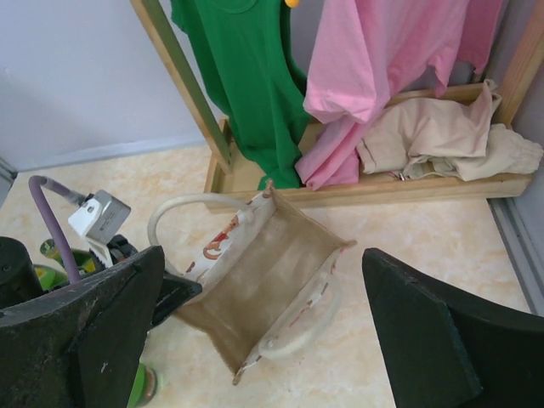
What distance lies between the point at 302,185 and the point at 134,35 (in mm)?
420

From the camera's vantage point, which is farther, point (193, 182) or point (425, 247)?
point (193, 182)

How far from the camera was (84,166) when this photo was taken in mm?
859

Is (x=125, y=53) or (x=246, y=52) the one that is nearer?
(x=246, y=52)

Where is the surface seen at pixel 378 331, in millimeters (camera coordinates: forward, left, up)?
(128, -41, -48)

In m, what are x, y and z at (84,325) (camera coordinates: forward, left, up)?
(0.084, 0.048, -0.030)

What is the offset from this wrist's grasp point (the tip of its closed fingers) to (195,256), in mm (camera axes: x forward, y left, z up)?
(495, 143, -76)

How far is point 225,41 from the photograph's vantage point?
0.438m

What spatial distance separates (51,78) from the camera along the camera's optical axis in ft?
2.281

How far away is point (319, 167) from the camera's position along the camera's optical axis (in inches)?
21.04

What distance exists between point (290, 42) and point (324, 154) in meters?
0.182

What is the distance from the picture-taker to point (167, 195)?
74.2cm

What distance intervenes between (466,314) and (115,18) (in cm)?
70.8

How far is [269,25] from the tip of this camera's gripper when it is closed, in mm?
268

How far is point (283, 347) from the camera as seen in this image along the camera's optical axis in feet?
1.686

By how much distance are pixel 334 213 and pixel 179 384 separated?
39.1 centimetres

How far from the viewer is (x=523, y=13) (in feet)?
1.648

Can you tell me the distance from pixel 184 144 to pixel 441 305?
801mm

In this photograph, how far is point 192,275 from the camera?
441mm

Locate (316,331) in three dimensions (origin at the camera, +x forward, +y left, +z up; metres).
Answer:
(0.521, -0.070, -0.196)

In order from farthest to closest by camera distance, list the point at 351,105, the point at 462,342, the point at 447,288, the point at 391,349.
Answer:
the point at 351,105
the point at 391,349
the point at 447,288
the point at 462,342

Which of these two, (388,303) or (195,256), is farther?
(195,256)

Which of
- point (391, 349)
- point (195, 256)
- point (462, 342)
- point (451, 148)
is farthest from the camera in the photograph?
point (195, 256)

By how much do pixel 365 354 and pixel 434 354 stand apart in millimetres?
456

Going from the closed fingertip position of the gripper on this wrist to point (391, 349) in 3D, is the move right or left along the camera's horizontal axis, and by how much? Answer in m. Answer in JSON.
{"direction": "right", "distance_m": 0.045}

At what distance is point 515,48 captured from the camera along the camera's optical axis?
1.742 ft

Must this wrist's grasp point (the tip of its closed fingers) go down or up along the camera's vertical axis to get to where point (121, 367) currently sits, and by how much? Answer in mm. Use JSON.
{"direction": "down", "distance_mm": 31}
